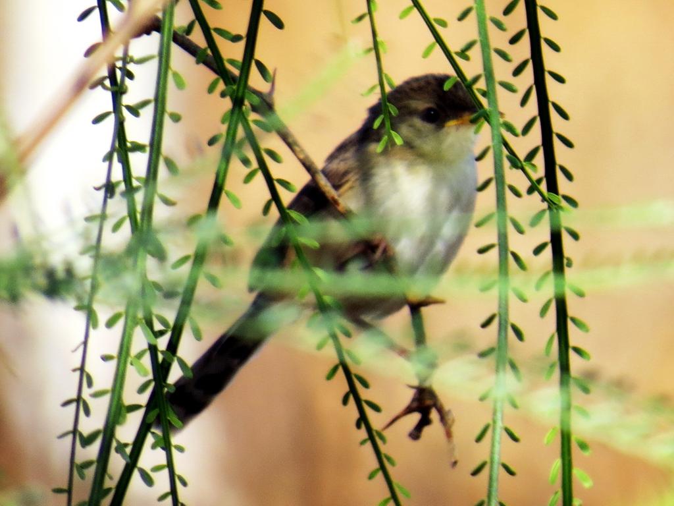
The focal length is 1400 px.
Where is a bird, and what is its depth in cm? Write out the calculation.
Position in the image: (391, 211)
Edges: (180, 419), (474, 106)
Apparent size = sqrt((474 - 180)**2 + (419 - 106)**2) = 429 px
Actual size ~ 11.0 cm
Distance from the camera = focal length * actual size / apparent size = 1400 * 11.0 / 429 = 35.9 cm
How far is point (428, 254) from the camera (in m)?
0.355
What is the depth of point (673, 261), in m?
0.177
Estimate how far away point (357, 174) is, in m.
0.374
